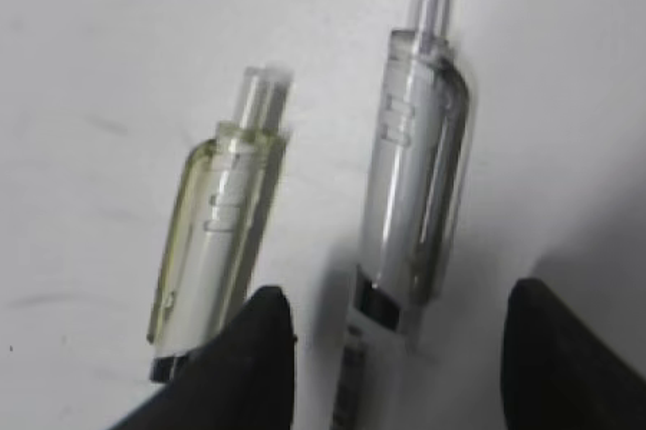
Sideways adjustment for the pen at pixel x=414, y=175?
The side offset from the fingertips to the pen at pixel x=414, y=175 works out to 0.3 cm to the right.
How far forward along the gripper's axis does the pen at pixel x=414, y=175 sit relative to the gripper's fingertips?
The along-axis distance from the fingertips to the pen at pixel x=414, y=175 works out to 0.7 cm.
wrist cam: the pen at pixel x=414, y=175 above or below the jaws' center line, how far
The up/down move of the end effector in its own frame that lines it up with the pen at pixel x=414, y=175 is 2.8 cm up.
